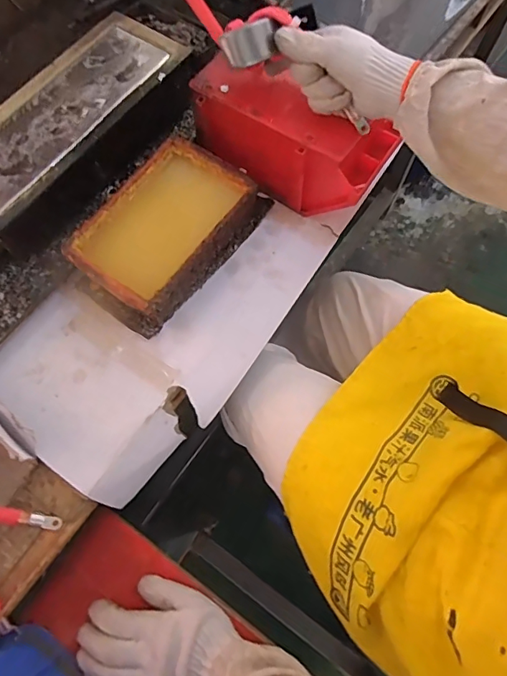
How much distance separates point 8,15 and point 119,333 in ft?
2.09

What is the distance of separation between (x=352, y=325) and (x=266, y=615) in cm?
63.2

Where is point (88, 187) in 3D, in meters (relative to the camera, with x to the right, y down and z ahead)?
(-0.207, -0.189, 0.558)

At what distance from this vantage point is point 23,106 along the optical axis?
54.2cm

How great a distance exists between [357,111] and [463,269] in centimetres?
109.9

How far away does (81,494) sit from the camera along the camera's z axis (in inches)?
19.11

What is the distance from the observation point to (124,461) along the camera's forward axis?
500 mm

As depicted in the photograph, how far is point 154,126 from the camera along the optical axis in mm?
590

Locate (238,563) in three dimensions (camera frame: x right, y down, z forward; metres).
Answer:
(-0.031, 0.443, 0.957)

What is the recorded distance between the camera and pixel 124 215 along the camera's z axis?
52.6 cm

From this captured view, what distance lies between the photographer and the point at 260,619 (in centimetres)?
92.7

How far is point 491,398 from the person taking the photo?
1.620 feet

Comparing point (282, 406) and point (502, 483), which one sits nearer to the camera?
point (502, 483)

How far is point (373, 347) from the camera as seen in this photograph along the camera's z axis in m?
0.58

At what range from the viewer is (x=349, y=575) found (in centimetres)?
46.5

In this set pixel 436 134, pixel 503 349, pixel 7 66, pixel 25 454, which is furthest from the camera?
pixel 7 66

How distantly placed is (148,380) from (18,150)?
312 mm

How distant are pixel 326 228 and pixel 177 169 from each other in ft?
0.64

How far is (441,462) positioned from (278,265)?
0.892ft

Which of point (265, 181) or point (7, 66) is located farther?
point (7, 66)

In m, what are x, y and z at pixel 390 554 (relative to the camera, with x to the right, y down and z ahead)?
(0.124, 0.195, 0.443)

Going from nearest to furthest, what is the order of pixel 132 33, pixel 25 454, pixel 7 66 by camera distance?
pixel 25 454, pixel 132 33, pixel 7 66

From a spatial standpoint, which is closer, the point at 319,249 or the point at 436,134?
the point at 436,134
